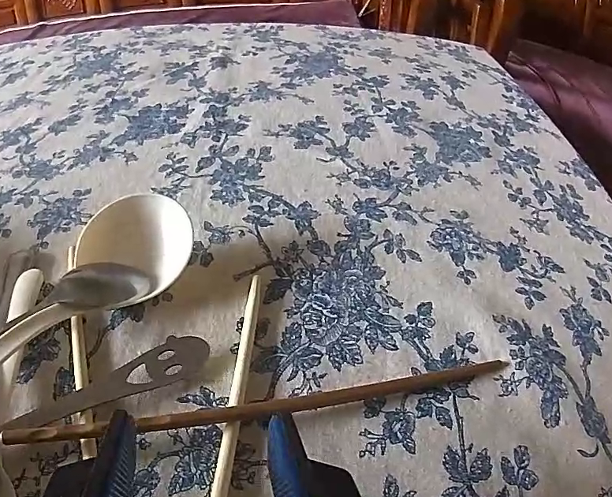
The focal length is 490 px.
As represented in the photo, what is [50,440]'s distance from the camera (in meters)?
0.155

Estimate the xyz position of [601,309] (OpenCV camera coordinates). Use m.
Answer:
(0.171, 0.028, 0.240)

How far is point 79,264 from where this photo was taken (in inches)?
8.20

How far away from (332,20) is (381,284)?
34.54 inches

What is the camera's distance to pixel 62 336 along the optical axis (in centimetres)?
19.5

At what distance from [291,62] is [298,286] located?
30.6 centimetres

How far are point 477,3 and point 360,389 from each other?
30.79 inches

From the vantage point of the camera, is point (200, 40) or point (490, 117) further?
point (200, 40)

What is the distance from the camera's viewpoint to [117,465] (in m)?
0.088

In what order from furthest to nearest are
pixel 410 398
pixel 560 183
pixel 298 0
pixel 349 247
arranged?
pixel 298 0, pixel 560 183, pixel 349 247, pixel 410 398

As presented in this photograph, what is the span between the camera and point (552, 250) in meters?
0.273

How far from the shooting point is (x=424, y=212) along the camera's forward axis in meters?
0.284

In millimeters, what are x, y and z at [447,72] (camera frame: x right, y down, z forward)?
(158, -189, 486)

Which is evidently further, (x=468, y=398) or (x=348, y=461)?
(x=468, y=398)

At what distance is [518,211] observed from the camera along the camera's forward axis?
299 mm

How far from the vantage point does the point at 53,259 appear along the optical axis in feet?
0.759

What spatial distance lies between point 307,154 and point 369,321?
0.472 ft

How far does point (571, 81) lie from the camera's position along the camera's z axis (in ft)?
2.660

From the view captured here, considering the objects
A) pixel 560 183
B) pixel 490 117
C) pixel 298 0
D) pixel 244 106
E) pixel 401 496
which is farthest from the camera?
pixel 298 0

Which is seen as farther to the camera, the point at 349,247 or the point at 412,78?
the point at 412,78

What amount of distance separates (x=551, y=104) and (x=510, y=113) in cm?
36.0

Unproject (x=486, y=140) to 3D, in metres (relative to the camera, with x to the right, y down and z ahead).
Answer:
(0.149, -0.089, 0.369)

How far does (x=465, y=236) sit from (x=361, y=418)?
0.441 ft
